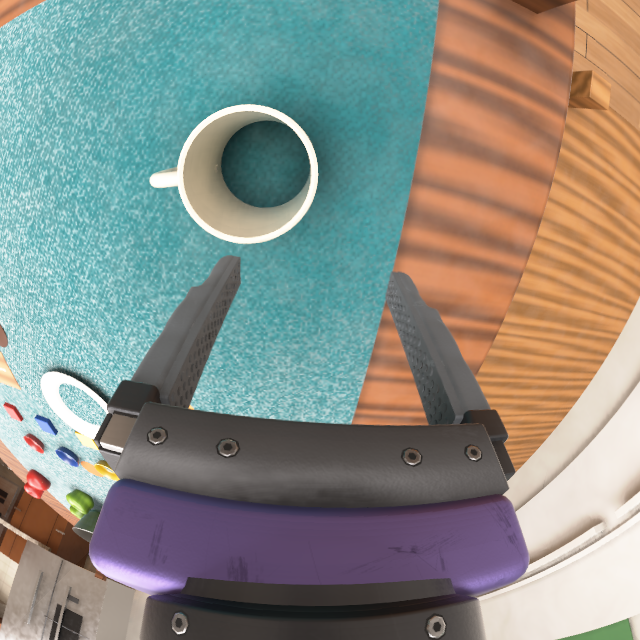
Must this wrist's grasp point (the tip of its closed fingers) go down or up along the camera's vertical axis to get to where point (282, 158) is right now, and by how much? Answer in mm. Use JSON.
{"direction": "up", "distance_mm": 113}

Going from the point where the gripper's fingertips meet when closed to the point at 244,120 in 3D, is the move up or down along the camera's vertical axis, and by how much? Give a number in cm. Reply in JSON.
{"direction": "up", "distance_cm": 12.5}

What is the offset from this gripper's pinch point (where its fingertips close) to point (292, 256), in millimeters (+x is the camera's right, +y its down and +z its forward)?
(-23, -36, 120)

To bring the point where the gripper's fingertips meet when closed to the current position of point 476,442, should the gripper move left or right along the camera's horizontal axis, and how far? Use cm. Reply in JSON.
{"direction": "right", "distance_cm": 3.8}

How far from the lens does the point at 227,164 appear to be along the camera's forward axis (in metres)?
0.237

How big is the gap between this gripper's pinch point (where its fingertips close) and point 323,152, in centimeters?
13.5

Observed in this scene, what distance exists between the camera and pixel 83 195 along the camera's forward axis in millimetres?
239

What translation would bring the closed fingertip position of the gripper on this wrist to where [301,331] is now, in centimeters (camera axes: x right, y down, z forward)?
(-1.7, 3.6, 16.7)

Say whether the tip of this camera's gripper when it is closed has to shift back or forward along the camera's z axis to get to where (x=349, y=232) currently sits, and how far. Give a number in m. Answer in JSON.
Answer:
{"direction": "forward", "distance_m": 0.107}

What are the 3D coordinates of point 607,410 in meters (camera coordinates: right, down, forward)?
(1.501, 0.472, 1.079)

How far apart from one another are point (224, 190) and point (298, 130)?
0.108 meters

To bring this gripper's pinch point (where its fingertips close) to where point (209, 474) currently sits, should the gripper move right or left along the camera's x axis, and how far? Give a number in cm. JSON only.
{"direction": "left", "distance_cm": 1.8}

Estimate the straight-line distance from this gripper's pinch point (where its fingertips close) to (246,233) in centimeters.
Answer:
6.8

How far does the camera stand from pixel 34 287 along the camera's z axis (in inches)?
11.55

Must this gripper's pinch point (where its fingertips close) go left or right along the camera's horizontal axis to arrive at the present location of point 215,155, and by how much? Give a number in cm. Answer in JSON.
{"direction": "left", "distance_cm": 8.1}

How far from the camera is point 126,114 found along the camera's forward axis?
7.91 inches

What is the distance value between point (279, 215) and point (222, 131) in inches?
3.12

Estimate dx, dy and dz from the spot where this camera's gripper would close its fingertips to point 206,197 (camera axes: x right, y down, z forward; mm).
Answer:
(-80, -66, 38)

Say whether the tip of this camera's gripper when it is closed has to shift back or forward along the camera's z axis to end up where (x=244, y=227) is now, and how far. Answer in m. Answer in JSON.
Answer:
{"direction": "forward", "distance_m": 0.044}

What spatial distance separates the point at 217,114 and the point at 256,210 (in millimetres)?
106
